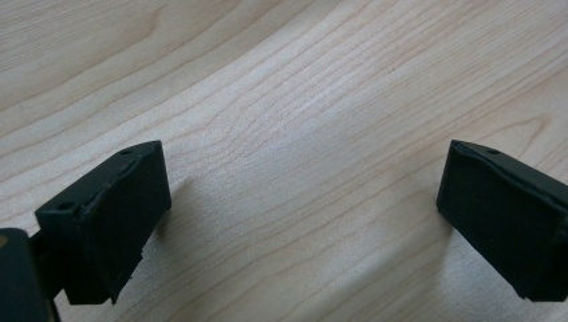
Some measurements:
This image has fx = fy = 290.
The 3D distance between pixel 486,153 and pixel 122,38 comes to 5.6 inches.
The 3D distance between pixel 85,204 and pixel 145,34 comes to 3.8 inches.
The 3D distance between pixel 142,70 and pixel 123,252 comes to 3.2 inches.
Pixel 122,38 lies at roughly 4.9 inches from the camera.
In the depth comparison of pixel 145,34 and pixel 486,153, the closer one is pixel 486,153.
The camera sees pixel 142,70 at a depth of 4.7 inches.
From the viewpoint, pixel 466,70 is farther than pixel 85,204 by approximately 2.5 inches.
